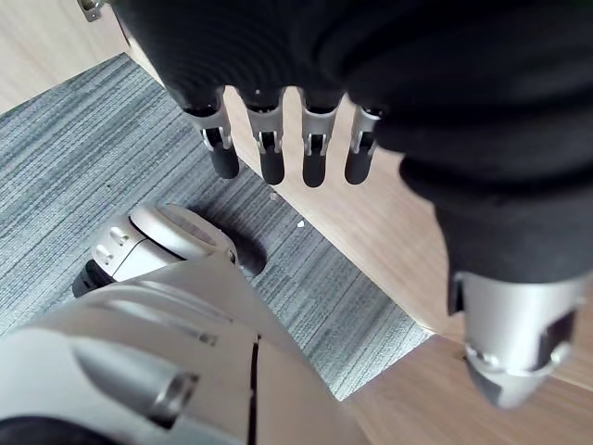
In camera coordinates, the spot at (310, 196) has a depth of 55 centimetres.
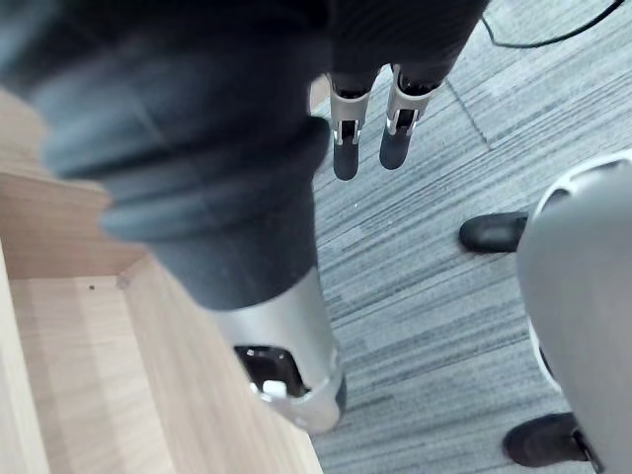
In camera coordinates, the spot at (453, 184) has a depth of 55 centimetres.
